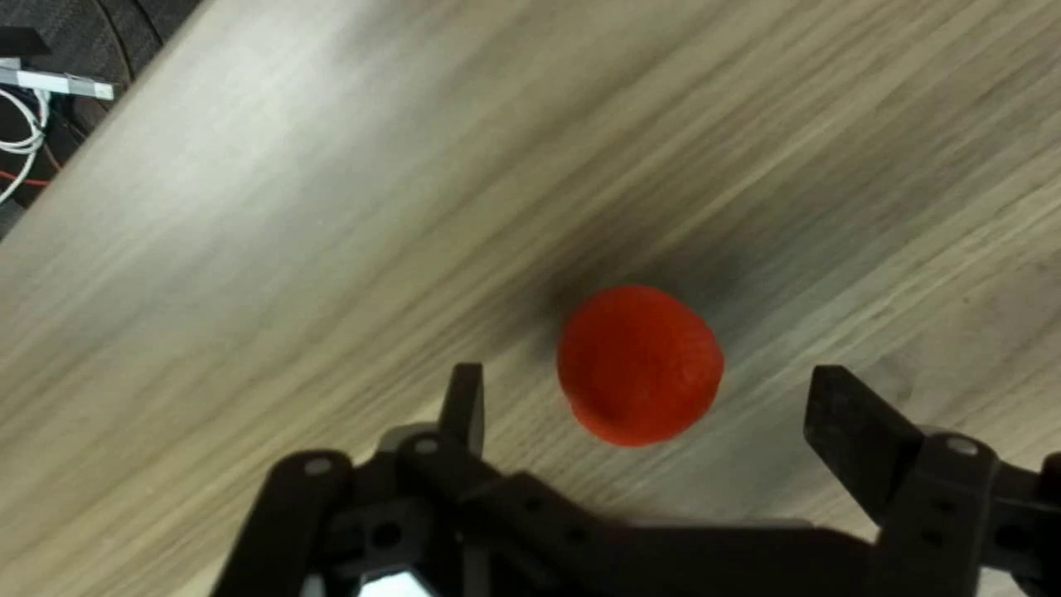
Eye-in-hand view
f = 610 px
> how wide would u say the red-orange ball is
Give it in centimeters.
4.2
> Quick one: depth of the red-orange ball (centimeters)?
15.2
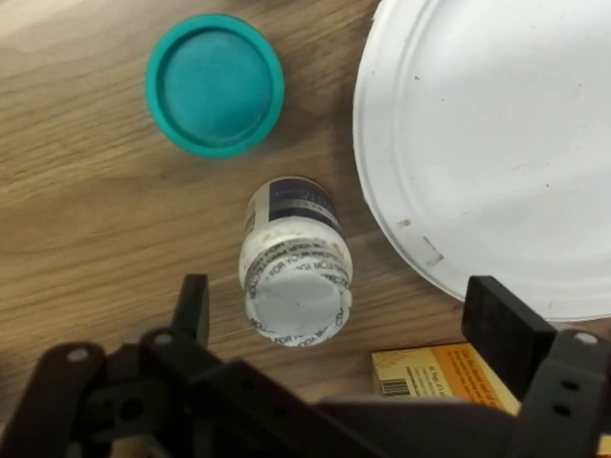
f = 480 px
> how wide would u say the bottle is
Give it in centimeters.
4.3
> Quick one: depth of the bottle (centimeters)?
16.9
